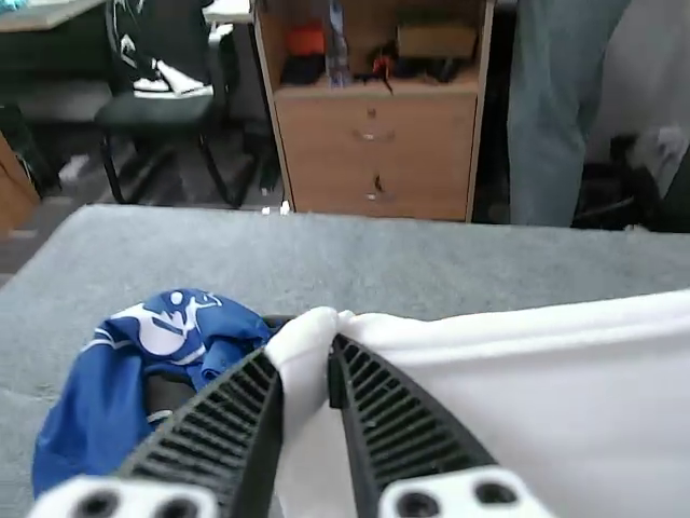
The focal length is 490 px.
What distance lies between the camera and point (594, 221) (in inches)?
59.41

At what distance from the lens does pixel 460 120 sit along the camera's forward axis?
3.908 feet

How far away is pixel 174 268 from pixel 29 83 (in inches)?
81.66

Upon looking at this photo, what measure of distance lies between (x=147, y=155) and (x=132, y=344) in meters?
2.034

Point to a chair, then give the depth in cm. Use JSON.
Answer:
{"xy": [156, 109], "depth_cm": 174.8}

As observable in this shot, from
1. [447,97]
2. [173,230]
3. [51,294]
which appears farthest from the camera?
[447,97]

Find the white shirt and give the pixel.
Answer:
(539, 399)

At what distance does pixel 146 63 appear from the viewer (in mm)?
1826

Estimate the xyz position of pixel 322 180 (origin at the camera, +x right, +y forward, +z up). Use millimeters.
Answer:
(-29, 1371, 206)

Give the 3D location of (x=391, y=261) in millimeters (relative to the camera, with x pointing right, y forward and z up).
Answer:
(66, 548, -8)

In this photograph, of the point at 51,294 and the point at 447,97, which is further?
the point at 447,97

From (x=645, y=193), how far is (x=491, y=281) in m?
1.225

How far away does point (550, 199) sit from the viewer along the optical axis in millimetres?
1227

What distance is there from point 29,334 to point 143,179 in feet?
5.621

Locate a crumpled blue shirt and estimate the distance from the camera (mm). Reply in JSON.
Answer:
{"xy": [141, 367], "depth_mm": 390}

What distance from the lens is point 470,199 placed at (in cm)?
132.7

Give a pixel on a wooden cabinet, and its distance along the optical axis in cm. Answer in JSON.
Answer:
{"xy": [373, 120], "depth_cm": 123.3}

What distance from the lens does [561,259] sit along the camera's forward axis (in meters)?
0.529

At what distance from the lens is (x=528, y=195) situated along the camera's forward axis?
1.249 meters

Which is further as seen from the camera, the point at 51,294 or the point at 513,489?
the point at 51,294

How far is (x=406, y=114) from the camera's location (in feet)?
3.963
